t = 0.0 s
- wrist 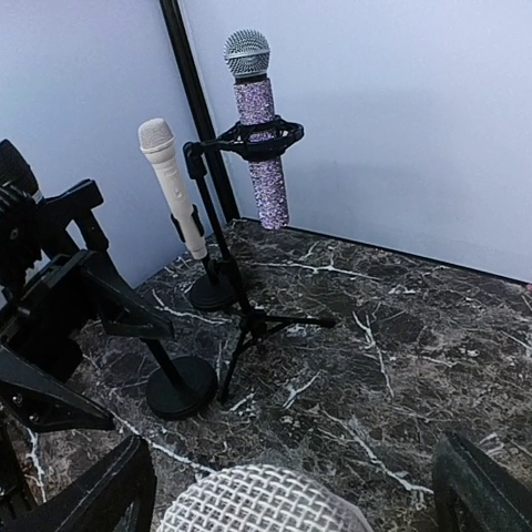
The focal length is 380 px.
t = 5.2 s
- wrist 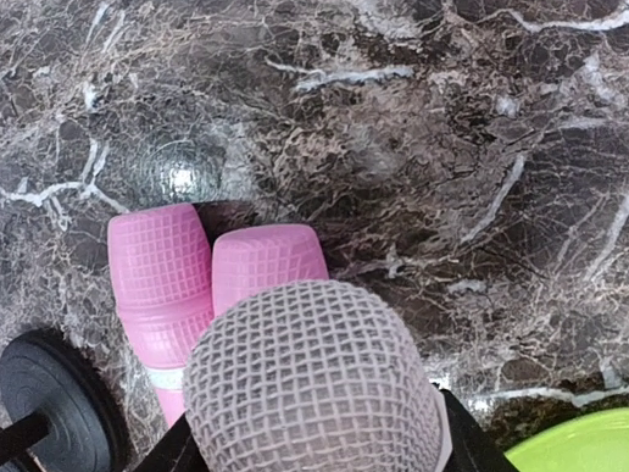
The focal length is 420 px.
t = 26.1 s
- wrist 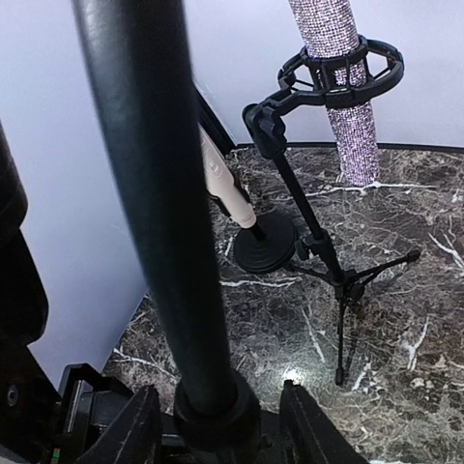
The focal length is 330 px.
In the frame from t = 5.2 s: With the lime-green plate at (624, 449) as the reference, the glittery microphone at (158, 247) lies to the left in the picture.
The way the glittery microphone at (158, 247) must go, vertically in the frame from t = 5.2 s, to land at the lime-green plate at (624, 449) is down.
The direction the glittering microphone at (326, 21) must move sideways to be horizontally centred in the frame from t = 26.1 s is left.
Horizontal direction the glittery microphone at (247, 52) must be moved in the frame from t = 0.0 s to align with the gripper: right.
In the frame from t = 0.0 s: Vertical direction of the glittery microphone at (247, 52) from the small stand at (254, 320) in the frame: up
